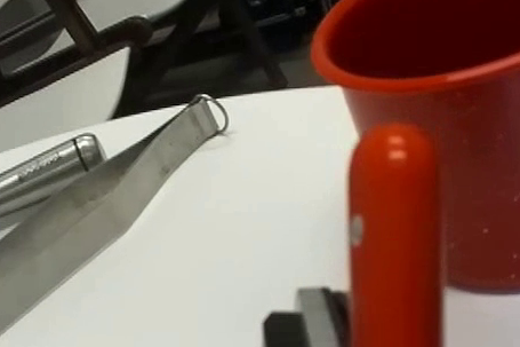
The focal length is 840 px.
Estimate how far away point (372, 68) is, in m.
0.27
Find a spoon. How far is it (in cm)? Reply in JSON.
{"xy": [396, 294], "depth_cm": 11.6}
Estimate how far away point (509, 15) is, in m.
0.27
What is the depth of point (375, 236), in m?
0.12
